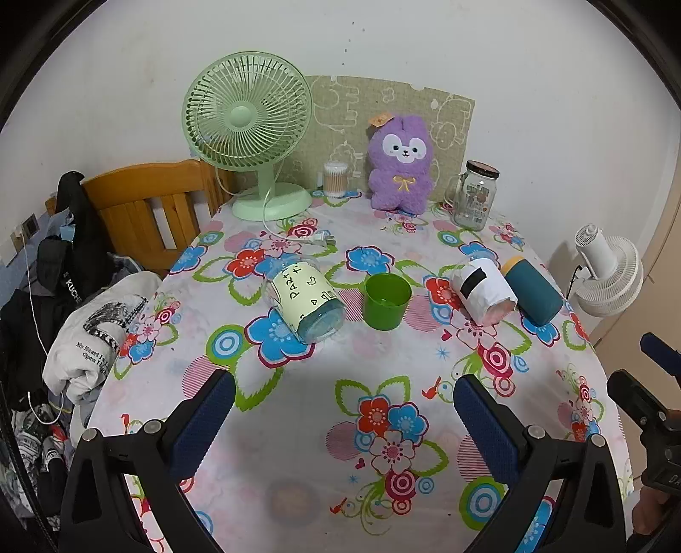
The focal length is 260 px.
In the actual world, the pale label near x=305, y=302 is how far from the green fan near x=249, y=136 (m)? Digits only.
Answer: 0.292
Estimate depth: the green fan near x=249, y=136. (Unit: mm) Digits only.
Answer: 333
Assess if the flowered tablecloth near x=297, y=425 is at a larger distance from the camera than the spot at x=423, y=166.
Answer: No
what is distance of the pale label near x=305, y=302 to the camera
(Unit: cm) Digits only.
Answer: 24.6
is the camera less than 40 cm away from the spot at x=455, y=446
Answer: Yes
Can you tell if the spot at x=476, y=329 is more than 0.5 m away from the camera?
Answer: No
